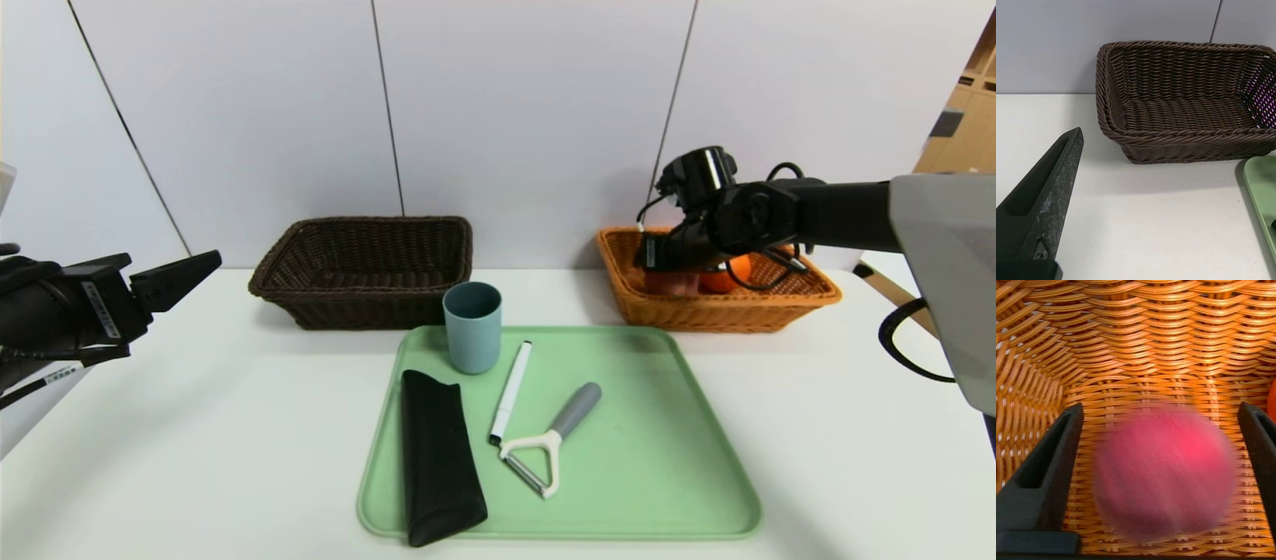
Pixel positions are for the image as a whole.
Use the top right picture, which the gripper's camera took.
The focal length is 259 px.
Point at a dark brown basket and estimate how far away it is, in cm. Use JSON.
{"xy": [1206, 137], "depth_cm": 29.7}
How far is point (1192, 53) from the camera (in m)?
0.416
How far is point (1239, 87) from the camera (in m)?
0.476
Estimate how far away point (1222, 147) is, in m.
0.350
